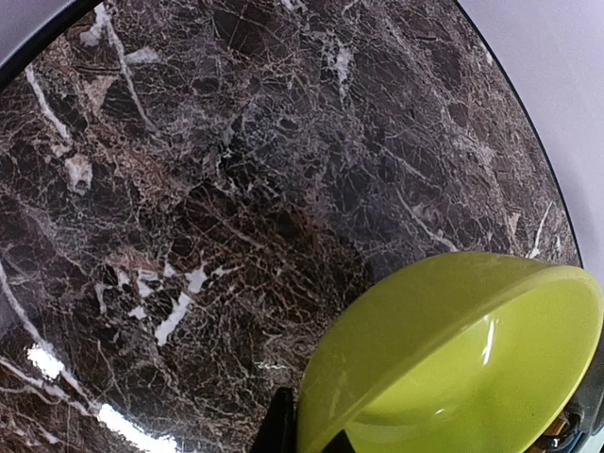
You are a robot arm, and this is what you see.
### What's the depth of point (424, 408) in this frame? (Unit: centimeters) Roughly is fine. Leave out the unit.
11

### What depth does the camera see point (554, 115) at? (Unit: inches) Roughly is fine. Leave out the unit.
8

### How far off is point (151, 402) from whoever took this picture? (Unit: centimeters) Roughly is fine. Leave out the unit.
13

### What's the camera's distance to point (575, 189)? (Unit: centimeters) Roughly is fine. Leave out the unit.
22

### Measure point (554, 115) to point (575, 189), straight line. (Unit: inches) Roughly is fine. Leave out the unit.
3

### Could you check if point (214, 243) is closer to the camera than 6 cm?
No.

